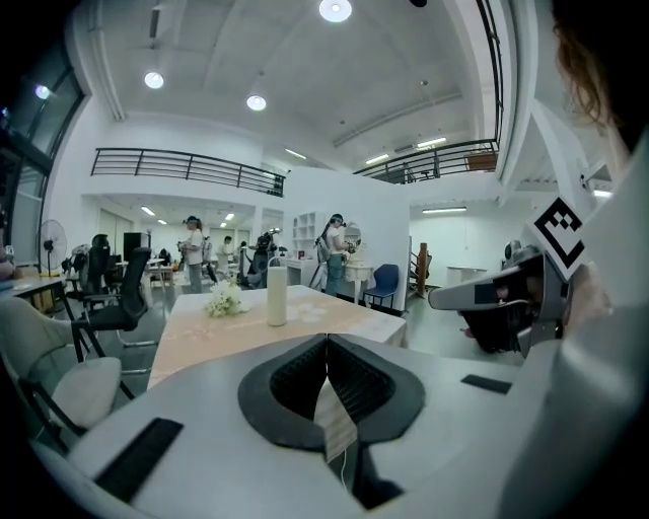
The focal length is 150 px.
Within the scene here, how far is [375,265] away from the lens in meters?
2.568

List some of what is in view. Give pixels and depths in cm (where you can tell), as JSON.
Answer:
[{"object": "bottle", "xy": [277, 296], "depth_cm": 43.9}, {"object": "flowers", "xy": [224, 300]}]

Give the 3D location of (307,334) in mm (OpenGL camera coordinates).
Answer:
(-51, -212, -409)

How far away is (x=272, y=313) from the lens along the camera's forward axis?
1.432 feet

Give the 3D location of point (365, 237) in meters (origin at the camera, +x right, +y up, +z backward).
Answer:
(0.723, 0.393, -2.708)

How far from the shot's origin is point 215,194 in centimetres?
359.1

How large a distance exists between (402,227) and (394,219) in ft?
0.599

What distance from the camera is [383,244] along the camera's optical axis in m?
2.465

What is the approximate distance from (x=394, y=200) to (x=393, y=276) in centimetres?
123.8

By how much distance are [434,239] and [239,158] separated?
6.604 m

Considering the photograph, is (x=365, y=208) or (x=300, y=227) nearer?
(x=365, y=208)

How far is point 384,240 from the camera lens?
2450 mm

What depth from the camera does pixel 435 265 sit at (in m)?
4.073

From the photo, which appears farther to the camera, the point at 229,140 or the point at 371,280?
the point at 229,140

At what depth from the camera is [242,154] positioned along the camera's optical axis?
13.323ft

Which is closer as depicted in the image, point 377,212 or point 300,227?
point 377,212

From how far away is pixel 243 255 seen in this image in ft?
12.103

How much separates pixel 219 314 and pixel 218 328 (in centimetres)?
9.3
